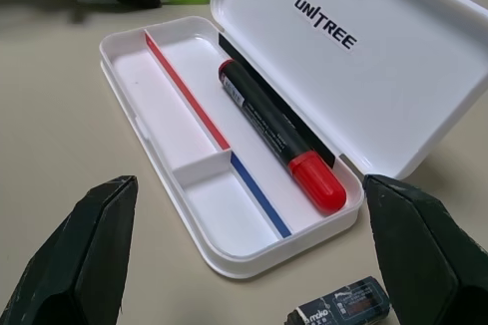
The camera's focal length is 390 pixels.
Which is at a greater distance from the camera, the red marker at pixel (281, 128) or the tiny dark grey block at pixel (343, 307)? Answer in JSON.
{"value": "red marker"}

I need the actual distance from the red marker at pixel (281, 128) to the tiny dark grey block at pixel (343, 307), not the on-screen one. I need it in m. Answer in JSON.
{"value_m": 0.102}

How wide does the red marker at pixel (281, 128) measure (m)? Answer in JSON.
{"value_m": 0.017}

